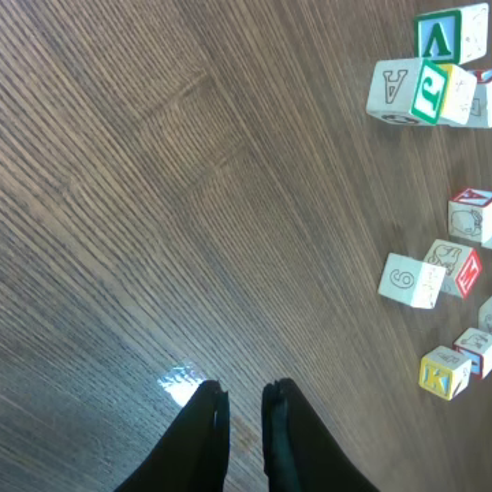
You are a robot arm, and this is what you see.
the pale cube seen at (476,343) left-right relation to gripper ... Right
fingertip-to-white cube seen at (412,278) distance ... 22 cm
TCP delta to the green-faced cube seen at (409,81) ... Right: 9 cm / up: 5 cm / forward: 18 cm
